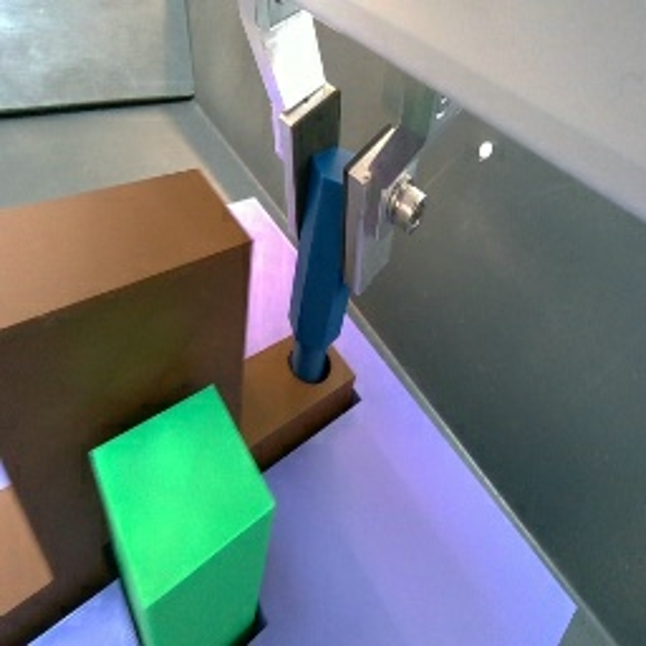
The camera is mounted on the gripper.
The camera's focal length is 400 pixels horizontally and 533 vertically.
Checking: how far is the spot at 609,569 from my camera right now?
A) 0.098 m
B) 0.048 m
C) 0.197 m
C
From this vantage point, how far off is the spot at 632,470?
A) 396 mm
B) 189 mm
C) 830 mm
B
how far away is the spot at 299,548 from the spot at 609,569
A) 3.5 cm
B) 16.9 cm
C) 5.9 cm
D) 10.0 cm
B
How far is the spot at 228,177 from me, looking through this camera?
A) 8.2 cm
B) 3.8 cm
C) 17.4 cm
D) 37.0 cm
D
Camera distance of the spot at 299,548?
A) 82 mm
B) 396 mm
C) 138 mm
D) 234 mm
C
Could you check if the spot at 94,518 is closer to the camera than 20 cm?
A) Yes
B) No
A
